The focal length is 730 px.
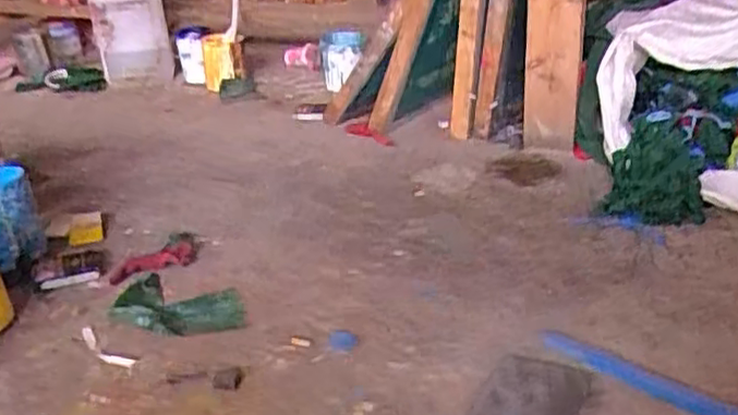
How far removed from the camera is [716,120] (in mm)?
1204

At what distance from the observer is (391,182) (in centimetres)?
134.6

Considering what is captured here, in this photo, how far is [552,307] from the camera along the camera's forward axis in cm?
91.7

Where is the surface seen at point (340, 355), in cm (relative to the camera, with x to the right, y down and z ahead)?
(-3.3, 17.7, 87.5)

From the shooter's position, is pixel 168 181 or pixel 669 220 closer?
pixel 669 220

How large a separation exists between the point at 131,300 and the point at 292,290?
0.22 m

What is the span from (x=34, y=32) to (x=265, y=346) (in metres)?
1.73

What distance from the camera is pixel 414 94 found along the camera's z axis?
1552mm

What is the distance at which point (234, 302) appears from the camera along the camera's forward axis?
1.01m

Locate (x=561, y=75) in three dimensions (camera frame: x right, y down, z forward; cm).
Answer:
(37.7, -25.7, 141.4)

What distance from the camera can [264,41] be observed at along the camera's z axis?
2.26m

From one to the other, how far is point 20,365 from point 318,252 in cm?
41.6

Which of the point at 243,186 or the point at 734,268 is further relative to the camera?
the point at 243,186

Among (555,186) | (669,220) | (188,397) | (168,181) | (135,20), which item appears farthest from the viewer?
(135,20)

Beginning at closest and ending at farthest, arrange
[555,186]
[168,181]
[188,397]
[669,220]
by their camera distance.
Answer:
[188,397]
[669,220]
[555,186]
[168,181]

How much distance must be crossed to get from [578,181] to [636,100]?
16.8 cm

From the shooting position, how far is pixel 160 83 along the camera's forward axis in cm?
201.3

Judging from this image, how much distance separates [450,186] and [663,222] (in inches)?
14.31

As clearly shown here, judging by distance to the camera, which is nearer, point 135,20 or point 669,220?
point 669,220

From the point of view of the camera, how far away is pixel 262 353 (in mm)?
886

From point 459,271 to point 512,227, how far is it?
0.13 m

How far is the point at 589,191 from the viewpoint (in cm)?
123.8

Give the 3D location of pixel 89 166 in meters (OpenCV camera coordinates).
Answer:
(-0.558, -0.083, 1.508)
